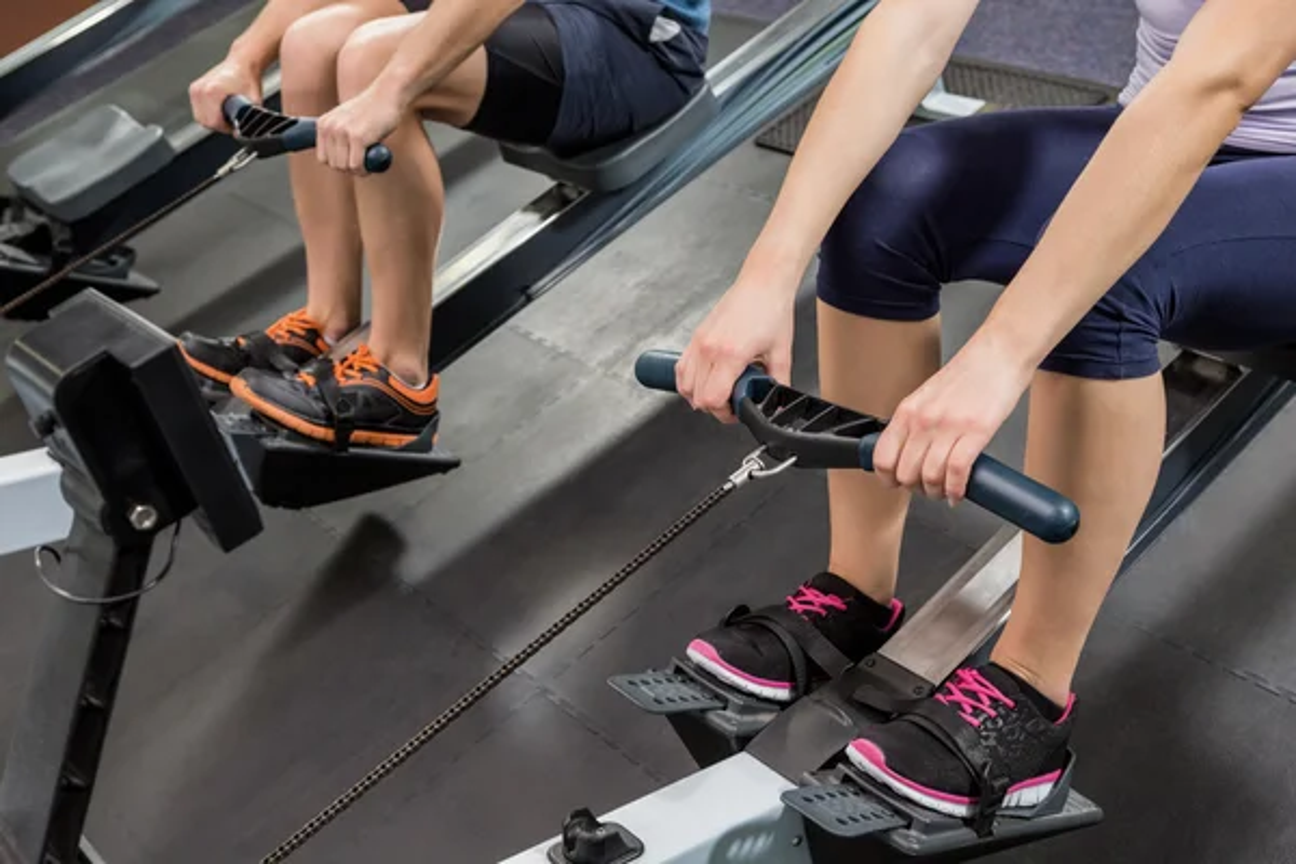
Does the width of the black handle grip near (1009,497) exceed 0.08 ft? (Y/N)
Y
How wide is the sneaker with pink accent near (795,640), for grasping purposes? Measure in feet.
0.3 ft
